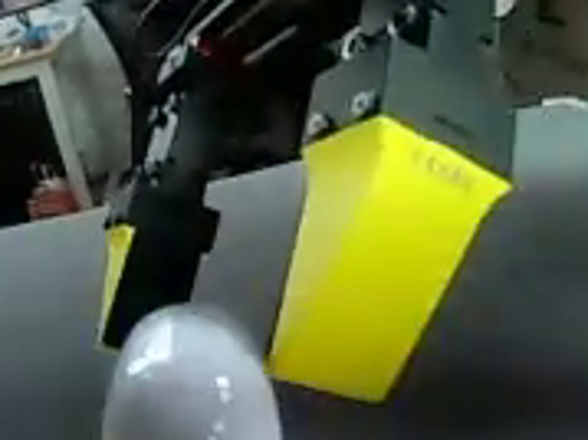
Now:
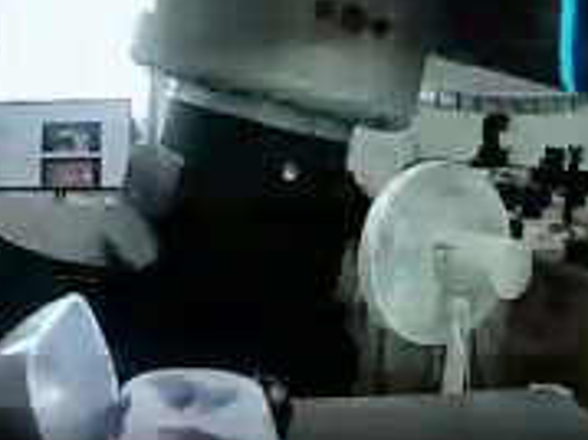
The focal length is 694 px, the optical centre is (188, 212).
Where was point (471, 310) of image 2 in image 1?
hidden
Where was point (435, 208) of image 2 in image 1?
out of view
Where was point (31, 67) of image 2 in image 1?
out of view
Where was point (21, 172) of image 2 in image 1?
out of view
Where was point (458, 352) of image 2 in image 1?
hidden
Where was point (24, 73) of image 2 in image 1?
out of view
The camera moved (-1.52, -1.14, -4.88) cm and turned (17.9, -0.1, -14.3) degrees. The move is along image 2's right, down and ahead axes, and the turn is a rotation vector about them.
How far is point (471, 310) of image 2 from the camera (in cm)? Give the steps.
Match in image 1: hidden, so can't triangulate
Depth: about 113.5 cm
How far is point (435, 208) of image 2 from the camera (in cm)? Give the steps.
Match in image 1: out of view, so can't triangulate
Depth: about 115.6 cm
